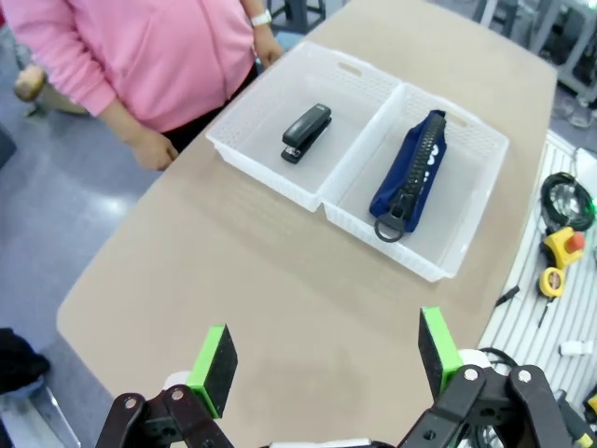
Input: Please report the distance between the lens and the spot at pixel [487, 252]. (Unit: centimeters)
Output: 49.7 cm.
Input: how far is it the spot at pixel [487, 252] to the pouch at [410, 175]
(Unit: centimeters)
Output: 19.9 cm.
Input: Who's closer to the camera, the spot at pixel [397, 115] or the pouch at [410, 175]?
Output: The pouch at [410, 175].
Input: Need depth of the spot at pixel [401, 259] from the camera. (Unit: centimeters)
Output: 47.4 cm.
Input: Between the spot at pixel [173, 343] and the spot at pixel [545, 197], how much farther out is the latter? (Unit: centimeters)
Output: 20.7 cm.
